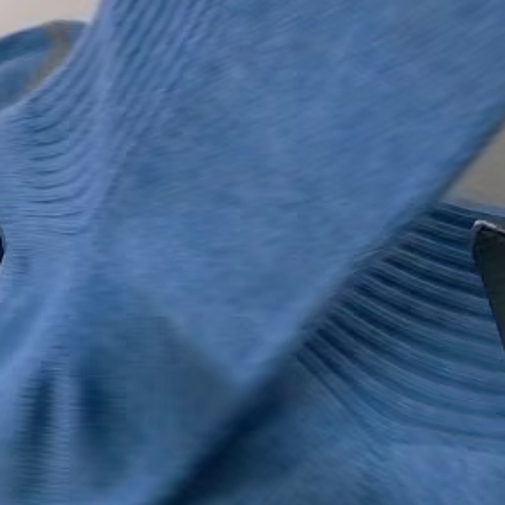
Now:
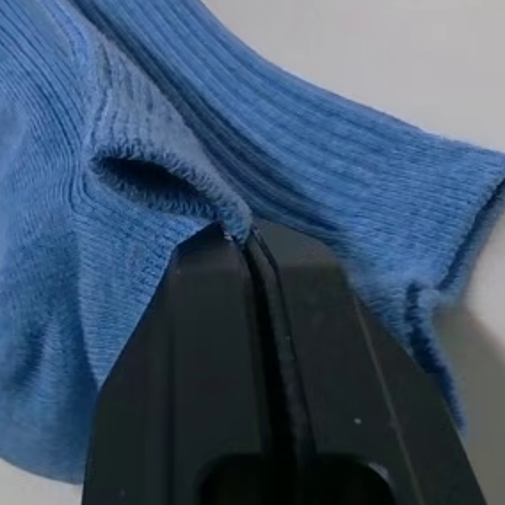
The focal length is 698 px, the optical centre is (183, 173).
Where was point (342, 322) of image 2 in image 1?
on the gripper
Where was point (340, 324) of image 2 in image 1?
on the gripper
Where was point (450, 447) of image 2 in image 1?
on the gripper
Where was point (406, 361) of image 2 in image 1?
on the gripper
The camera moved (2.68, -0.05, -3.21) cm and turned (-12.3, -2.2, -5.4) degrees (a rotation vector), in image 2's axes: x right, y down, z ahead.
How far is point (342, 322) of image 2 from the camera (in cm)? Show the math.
Same point in image 1: it moves with the camera, so can't triangulate
Estimated depth ~ 6.9 cm
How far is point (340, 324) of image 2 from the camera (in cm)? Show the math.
Same point in image 1: it moves with the camera, so can't triangulate
Estimated depth ~ 6.8 cm
